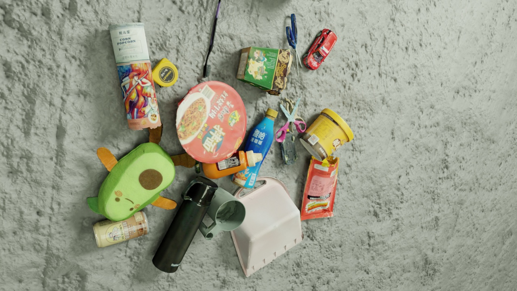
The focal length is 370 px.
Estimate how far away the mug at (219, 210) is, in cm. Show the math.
Edges: (228, 192), (207, 239)
Real span across the line of sight ≈ 13.2 cm
Span in the image = √((228 - 207)² + (239 - 192)²) = 51 px
Distance = focal length × real span / span in the image = 370 × 13.2 / 51 = 95.8 cm
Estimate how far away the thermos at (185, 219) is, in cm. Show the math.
Edges: (205, 177), (162, 271)
Real span across the line of sight ≈ 25.4 cm
Span in the image = √((205 - 162)² + (271 - 177)²) = 103 px
Distance = focal length × real span / span in the image = 370 × 25.4 / 103 = 91.2 cm
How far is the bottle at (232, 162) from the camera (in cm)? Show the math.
Edges: (203, 173), (261, 154)
Real span across the line of sight ≈ 15.3 cm
Span in the image = √((261 - 203)² + (173 - 154)²) = 61 px
Distance = focal length × real span / span in the image = 370 × 15.3 / 61 = 92.8 cm
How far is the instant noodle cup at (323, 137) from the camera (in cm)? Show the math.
Edges: (307, 150), (342, 118)
Real span across the line of sight ≈ 13.6 cm
Span in the image = √((342 - 307)² + (150 - 118)²) = 47 px
Distance = focal length × real span / span in the image = 370 × 13.6 / 47 = 107.1 cm
